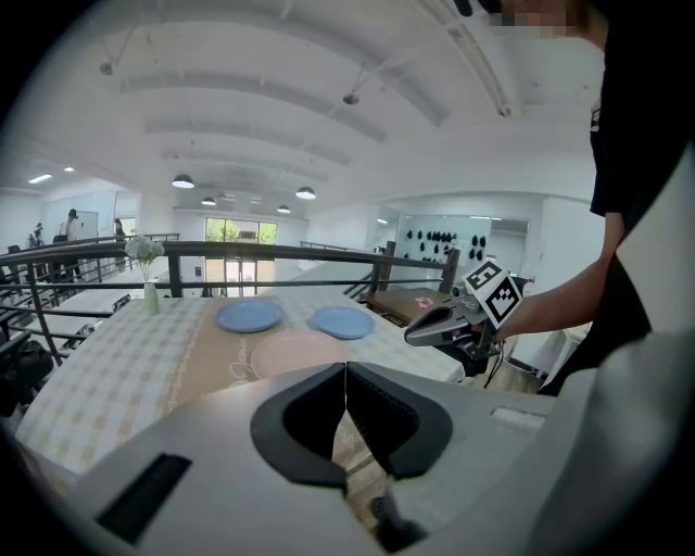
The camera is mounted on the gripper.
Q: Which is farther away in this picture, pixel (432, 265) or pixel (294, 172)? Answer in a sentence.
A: I think pixel (294, 172).
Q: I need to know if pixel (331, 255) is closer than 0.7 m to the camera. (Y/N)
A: N
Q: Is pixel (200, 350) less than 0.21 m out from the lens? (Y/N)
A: N
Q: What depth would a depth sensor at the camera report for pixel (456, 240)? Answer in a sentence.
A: That's 3.63 m.
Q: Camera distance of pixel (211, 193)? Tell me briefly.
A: 4.29 m or so.
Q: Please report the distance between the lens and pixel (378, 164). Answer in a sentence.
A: I'd estimate 3.39 m.
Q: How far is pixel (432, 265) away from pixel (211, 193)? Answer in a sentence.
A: My estimate is 6.79 m.
